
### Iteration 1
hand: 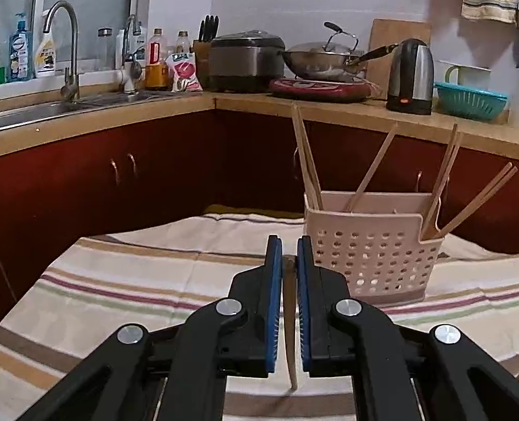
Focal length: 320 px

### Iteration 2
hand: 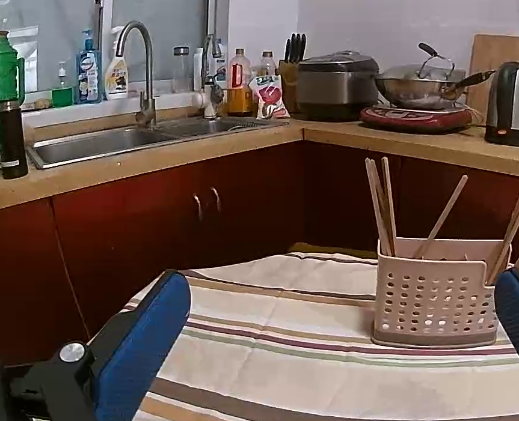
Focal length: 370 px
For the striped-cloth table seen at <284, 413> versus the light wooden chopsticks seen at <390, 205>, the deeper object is the light wooden chopsticks.
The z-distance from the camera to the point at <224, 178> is 39.3 inches.
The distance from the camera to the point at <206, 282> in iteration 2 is 26.5 inches.
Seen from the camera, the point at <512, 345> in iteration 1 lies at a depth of 11.3 inches.
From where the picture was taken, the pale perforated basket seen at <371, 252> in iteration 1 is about 14.1 inches away.
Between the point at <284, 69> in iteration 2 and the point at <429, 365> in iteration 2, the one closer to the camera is the point at <429, 365> in iteration 2.
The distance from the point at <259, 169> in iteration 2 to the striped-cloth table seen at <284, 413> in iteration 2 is 30.5 inches.
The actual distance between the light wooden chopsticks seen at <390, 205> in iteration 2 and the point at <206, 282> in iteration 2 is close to 14.6 inches.
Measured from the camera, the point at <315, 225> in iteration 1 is 13.8 inches away.
